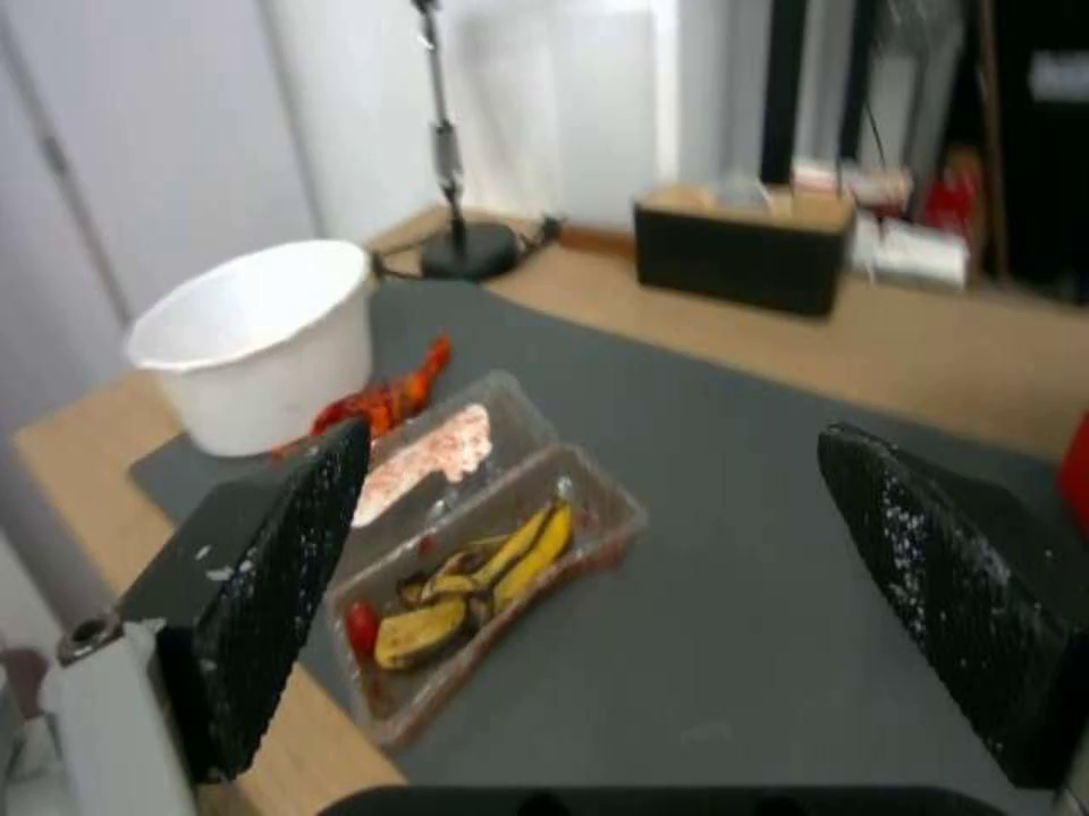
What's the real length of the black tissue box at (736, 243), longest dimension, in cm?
22.9 cm or so.
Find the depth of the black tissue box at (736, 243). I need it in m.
Roughly 0.596 m.
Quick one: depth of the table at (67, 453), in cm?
The depth is 58.4 cm.
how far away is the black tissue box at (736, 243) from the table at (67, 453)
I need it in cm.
Straight line: 73.6 cm.
